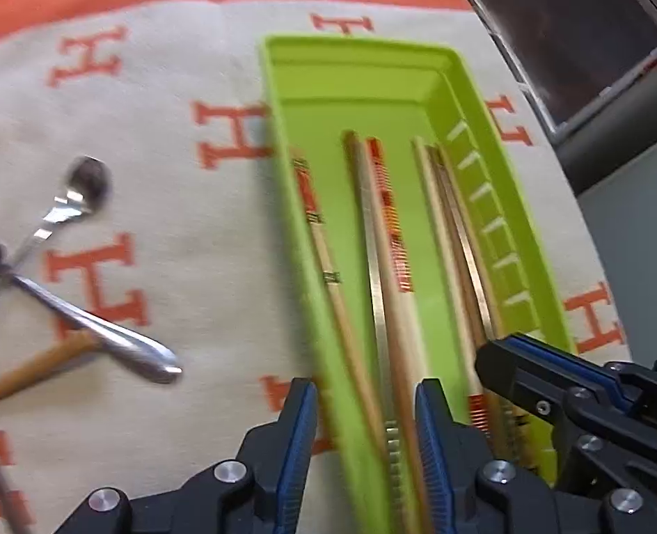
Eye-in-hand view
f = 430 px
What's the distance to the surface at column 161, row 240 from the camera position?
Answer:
Close to 19.0 cm.
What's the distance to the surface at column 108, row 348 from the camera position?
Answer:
Close to 16.8 cm.
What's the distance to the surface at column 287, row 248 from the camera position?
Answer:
Close to 20.5 cm.
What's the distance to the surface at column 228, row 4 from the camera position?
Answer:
Close to 25.1 cm.
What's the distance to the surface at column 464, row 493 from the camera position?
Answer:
Close to 7.2 cm.
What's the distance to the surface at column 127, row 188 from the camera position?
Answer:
Close to 19.3 cm.
